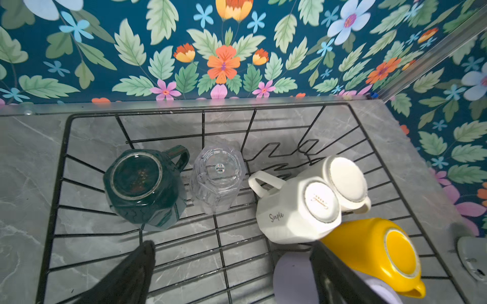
Measured along the approach axis, the fingertips are short of the yellow mug at 371,244 by 78mm.
The side of the gripper that the wallpaper at 105,51 is on is the left.
Horizontally, the dark green mug at 144,186 is offset from the gripper to the left.
To aim directly at the wallpaper at 105,51, the end effector must shift, in its own camera frame, up.
The axial distance from the jaws to the wallpaper at 105,51 is 266mm.
To line the gripper up with the plain white mug at 298,215, it needs to move 75mm right.
To line up with the yellow mug at 371,244, the gripper must shift right.
